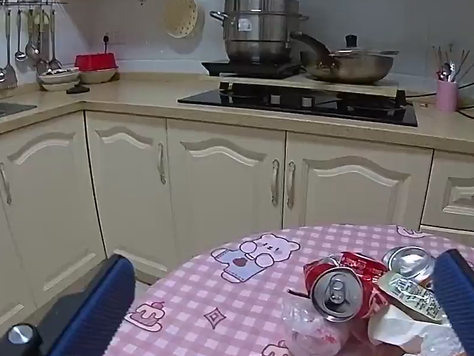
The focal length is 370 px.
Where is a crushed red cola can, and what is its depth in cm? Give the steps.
Location: (339, 281)
Endpoints: (307, 291), (375, 282)
Size in the image = √((375 − 307)² + (291 − 282)²) = 69 px
True size ≈ 6.4 cm
Depth = focal length × true size / size in the image = 370 × 6.4 / 69 = 34.3 cm
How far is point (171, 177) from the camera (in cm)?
118.1
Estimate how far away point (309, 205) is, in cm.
104.5
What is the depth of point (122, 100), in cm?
122.3
